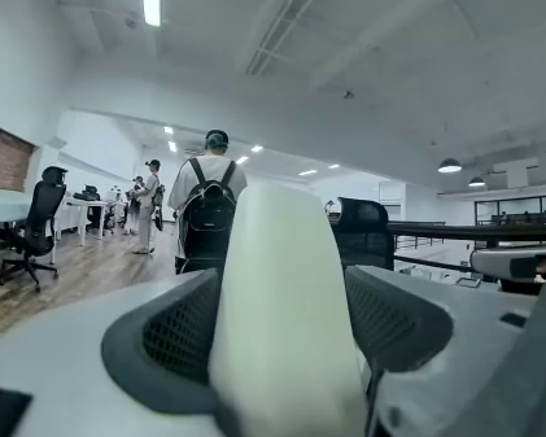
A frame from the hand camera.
Looking at the point at (x=400, y=136) and the point at (x=284, y=73), what sits nearer the lens is the point at (x=284, y=73).
The distance from the point at (x=284, y=73) to the point at (x=177, y=8) is 6ft.
Measured from the camera, the point at (x=177, y=8) is 4ft away.
